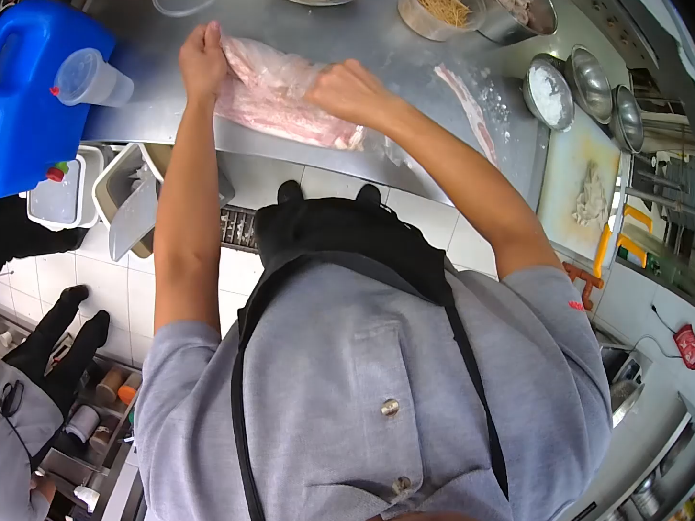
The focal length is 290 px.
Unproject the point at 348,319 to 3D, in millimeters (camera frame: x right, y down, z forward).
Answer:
(1, 48, 235)

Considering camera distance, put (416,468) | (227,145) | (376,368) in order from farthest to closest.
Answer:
1. (227,145)
2. (376,368)
3. (416,468)

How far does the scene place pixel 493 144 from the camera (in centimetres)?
48.4

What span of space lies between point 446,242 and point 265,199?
0.918 metres

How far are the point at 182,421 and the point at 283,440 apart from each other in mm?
75

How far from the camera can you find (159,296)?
0.264 meters

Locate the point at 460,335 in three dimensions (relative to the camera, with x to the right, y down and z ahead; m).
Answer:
(0.084, 0.054, 0.200)

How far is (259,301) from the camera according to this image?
257mm

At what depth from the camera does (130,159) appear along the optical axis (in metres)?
0.689

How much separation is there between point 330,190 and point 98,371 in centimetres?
159.3

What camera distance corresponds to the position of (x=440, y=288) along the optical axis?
0.826 feet

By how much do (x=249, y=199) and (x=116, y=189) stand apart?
0.631m

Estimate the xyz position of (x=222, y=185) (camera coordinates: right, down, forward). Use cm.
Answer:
(-55.7, -35.1, 122.1)

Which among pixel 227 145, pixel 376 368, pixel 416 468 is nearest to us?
pixel 416 468

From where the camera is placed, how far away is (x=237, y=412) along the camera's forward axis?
0.575 feet

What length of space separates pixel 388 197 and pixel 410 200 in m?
0.111

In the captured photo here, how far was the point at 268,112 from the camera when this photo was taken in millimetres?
382

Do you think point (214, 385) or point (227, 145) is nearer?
point (214, 385)

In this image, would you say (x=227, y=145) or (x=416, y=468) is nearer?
(x=416, y=468)

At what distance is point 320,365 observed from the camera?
199 mm

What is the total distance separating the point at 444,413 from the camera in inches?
6.33

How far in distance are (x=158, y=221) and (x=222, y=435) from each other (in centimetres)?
24.5
